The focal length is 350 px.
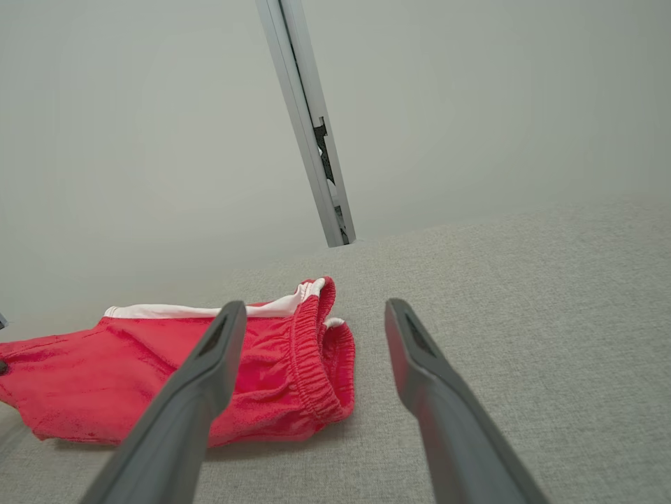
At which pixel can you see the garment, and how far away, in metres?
[282, 371], 0.201 metres

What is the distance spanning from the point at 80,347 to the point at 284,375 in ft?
0.63

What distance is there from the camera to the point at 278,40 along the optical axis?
1.962 feet

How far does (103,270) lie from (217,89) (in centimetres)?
53.4

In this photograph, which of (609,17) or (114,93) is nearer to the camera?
(609,17)

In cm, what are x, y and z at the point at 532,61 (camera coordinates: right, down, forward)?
(33.4, -32.4, 60.8)

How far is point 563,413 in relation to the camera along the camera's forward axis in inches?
7.61

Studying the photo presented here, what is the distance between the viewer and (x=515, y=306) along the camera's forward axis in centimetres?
27.4

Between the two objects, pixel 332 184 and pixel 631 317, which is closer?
pixel 631 317

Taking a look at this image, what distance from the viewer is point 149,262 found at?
80.4cm

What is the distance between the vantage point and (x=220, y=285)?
1.423 feet

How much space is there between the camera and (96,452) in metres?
0.23

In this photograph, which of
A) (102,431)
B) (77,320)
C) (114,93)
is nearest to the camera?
(102,431)

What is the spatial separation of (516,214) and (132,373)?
1.439ft

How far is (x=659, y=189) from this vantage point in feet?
2.28

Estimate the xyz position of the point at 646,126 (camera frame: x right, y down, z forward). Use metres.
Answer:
(0.563, -0.227, 0.650)

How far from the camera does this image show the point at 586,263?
0.31 m

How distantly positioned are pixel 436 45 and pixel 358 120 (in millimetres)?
176
